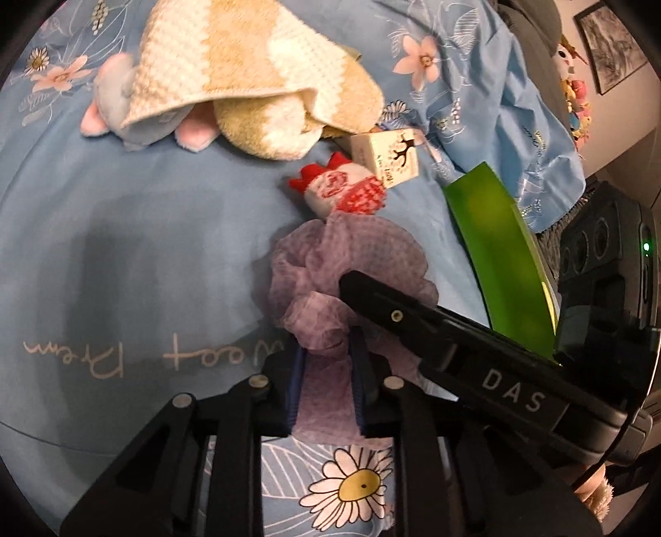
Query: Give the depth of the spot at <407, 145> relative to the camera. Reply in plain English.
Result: 217 mm or so.
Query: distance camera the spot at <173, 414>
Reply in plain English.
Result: Its depth is about 58 mm.
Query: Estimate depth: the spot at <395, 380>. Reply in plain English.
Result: Somewhere near 79 mm.
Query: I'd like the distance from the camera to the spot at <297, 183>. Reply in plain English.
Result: I'd say 155 mm.
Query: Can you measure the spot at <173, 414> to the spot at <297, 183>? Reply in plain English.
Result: Around 143 mm.
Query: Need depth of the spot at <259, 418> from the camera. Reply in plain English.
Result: About 66 mm.
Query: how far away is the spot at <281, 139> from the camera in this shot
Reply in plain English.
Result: The spot at <281, 139> sits about 152 mm away.
